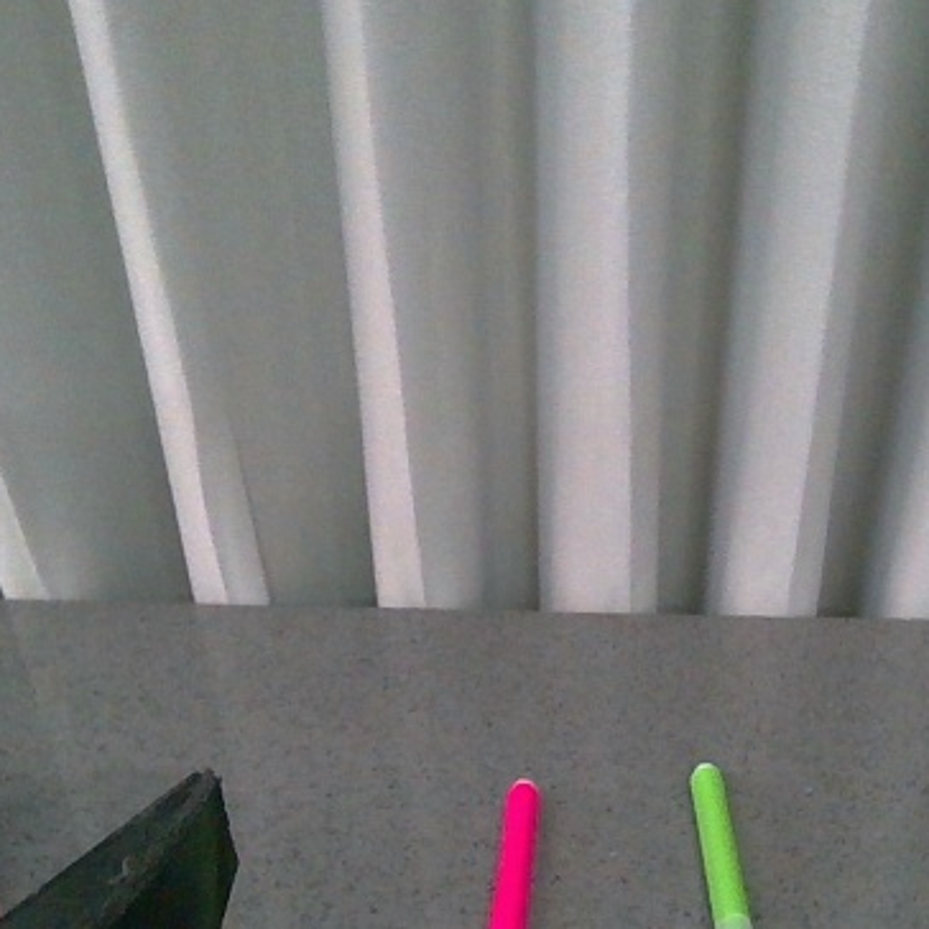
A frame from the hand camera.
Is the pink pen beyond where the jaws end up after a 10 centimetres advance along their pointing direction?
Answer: yes
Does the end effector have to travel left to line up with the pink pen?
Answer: yes
